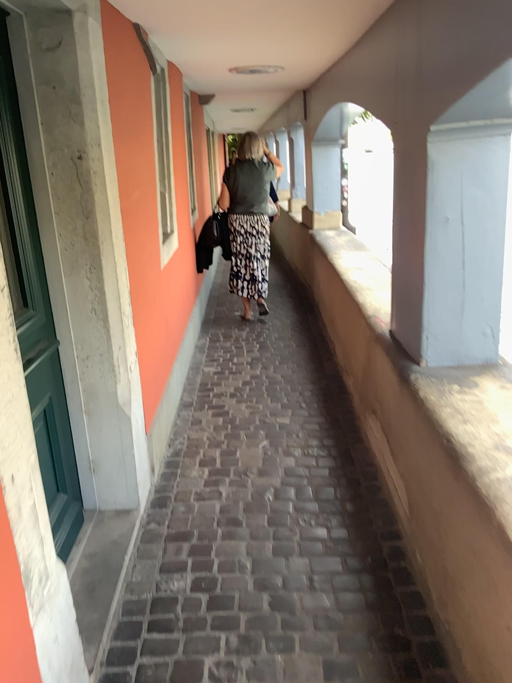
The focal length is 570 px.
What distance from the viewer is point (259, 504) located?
2.48 metres

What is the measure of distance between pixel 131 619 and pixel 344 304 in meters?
2.27

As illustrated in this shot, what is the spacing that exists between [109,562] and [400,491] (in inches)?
45.6

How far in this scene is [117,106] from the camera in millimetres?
2242

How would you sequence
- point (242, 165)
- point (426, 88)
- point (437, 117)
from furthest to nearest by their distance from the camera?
point (242, 165) > point (426, 88) > point (437, 117)

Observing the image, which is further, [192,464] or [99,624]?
[192,464]

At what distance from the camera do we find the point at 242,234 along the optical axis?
497 cm

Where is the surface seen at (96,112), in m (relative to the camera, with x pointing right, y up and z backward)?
(-0.54, 0.75, -1.93)

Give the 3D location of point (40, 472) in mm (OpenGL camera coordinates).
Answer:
(-745, -479, -1972)

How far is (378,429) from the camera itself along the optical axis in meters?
2.65

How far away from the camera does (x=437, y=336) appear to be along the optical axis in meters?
2.10

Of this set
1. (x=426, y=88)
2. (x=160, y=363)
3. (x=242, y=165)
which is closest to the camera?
(x=426, y=88)

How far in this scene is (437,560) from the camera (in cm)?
176

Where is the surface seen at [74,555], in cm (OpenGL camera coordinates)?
(-66, -81, -209)

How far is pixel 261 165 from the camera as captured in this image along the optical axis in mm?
4855

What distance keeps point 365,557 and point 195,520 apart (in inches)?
28.2

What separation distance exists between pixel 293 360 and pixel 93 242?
2.45m

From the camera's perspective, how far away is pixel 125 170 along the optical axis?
236cm

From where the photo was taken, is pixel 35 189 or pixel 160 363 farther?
pixel 160 363

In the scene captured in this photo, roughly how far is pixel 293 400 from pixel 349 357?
44 centimetres

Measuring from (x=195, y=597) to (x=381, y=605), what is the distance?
629 millimetres

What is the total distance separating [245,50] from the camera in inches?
122
